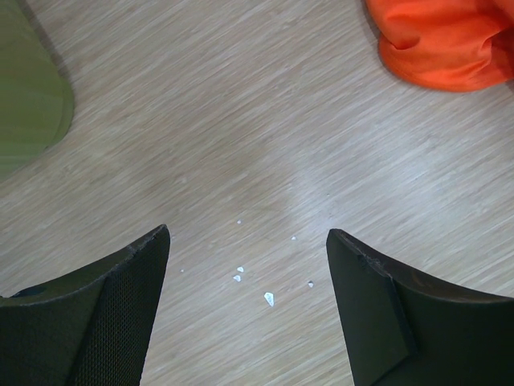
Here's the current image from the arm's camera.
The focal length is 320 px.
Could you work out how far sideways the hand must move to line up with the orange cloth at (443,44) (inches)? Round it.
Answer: 7 in to the right, approximately.
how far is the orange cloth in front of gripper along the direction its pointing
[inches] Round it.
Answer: I'd say 7 in.
